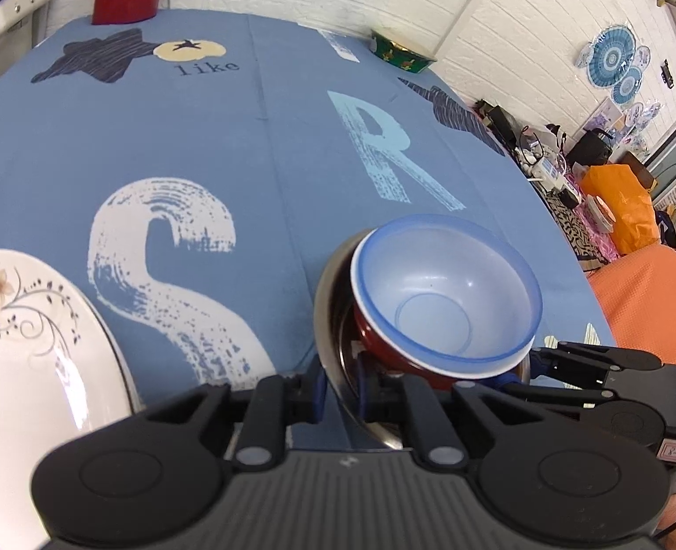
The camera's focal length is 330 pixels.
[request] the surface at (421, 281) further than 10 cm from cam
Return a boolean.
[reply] true
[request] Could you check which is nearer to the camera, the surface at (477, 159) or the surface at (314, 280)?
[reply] The surface at (314, 280).
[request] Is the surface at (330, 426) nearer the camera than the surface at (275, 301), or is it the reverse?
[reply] The surface at (330, 426) sits closer.
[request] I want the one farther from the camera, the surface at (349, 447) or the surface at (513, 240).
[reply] The surface at (513, 240) is more distant.
